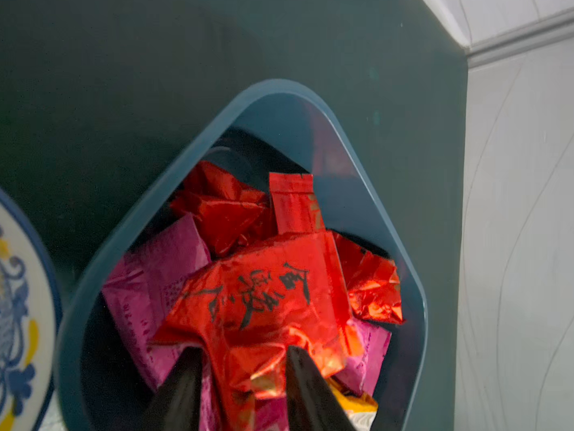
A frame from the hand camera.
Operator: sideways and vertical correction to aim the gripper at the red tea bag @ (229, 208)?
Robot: Left by 0.8 centimetres / up by 3.2 centimetres
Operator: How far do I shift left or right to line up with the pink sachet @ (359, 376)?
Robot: Right by 7.6 centimetres
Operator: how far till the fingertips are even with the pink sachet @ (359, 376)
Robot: 5.4 centimetres
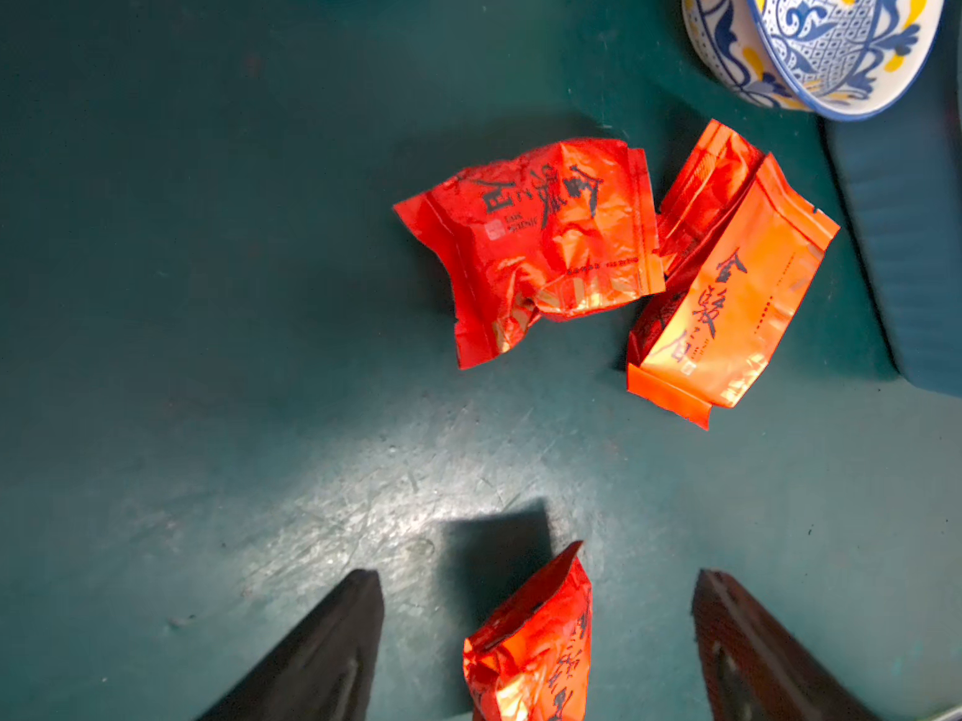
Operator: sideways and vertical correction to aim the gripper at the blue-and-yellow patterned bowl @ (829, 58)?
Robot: Right by 12.5 centimetres / up by 11.7 centimetres
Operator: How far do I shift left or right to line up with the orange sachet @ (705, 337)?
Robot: Right by 6.6 centimetres
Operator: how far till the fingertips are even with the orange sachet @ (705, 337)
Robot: 9.4 centimetres
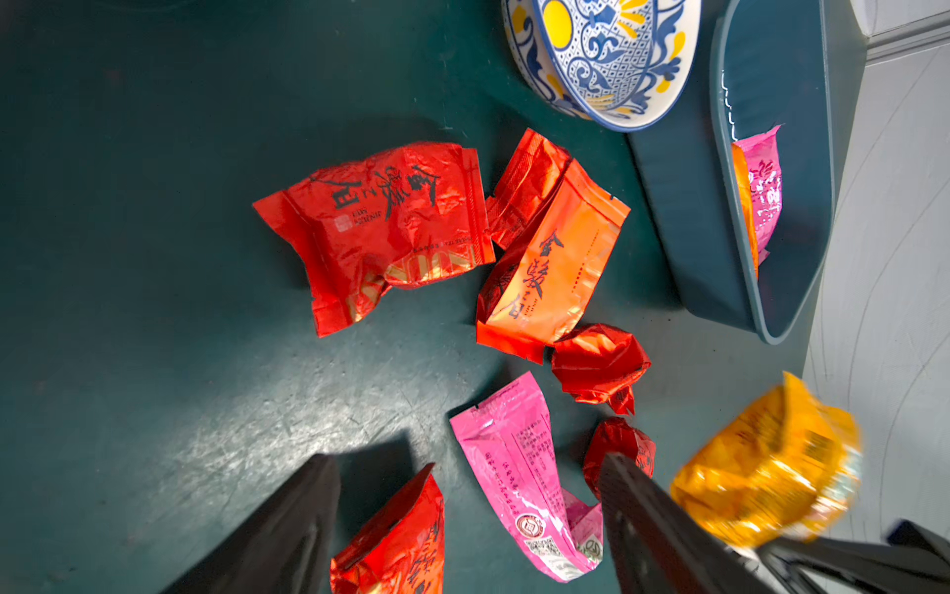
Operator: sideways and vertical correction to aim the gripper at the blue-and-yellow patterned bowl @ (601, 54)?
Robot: Right by 7.5 centimetres / up by 11.5 centimetres
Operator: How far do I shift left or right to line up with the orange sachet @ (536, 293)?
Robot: Right by 3.3 centimetres
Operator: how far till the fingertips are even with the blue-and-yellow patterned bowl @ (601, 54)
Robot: 16.7 centimetres
